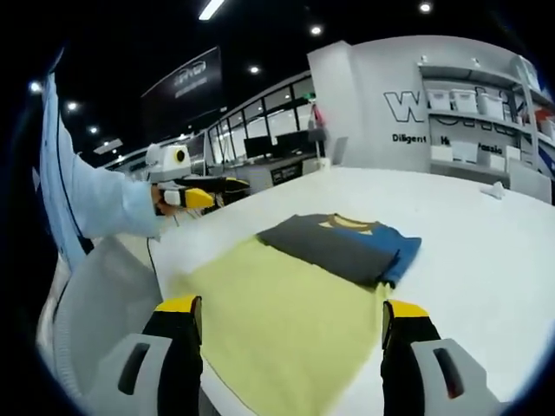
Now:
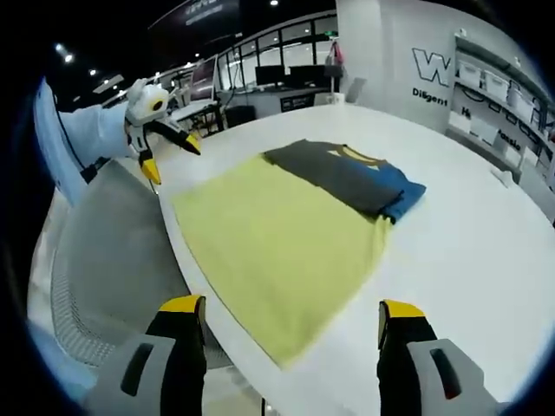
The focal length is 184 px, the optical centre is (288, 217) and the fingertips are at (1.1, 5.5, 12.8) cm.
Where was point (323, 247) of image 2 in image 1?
[323, 327]
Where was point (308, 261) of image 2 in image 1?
[310, 343]
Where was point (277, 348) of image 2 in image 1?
out of view
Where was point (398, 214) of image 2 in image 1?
[396, 277]
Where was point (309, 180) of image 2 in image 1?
[303, 259]
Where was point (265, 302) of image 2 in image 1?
[272, 386]
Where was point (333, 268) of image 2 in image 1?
[336, 346]
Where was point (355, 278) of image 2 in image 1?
[360, 351]
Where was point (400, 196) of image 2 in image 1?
[396, 257]
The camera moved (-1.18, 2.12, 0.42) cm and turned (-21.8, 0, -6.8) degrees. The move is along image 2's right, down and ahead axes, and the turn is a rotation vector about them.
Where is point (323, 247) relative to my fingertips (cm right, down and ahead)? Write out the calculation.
Same point in image 1: (323, 327)
Lens distortion: too large to triangulate
Depth ~ 23.4 cm
Right of the camera = (x - centre x) * depth / focal length = (323 - 288) * 23.4 / 184 = 4.5 cm
Down from the camera = (y - centre y) * depth / focal length = (247 - 217) * 23.4 / 184 = 3.8 cm
From the fingertips = (right, down, depth) - fingertips = (4.5, 3.8, 23.4) - (1.1, 5.5, 12.8) = (3.4, -1.7, 10.6) cm
If I closed now, would that point be between the fingertips? no
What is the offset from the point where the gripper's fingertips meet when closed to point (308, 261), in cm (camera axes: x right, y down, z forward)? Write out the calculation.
Same point in image 1: (310, 343)
Lens distortion: large, but it mostly cancels out here
Without the rotation = (310, 343) rotated by (21.8, 0, 6.8) degrees = (298, 260)
Disparity in x = 298 - 308 = -10 px
Pixels from centre = 298 - 288 = 10 px
Depth = (focal length * move right - pixels from centre * move ahead) / disparity = (184 * (-1.18) - 10 * 0.42) / (-10) = (-217.12 - 4.2) / (-10) = -221.32 / (-10) = 22.1 cm
Right of the camera = (x - centre x) * depth / focal length = (308 - 288) * 22.1 / 184 = 2.4 cm
Down from the camera = (y - centre y) * depth / focal length = (261 - 217) * 22.1 / 184 = 5.3 cm
From the fingertips = (right, down, depth) - fingertips = (2.4, 5.3, 22.1) - (1.1, 5.5, 12.8) = (1.3, -0.2, 9.3) cm
If I closed now, would that point be between the fingertips? no
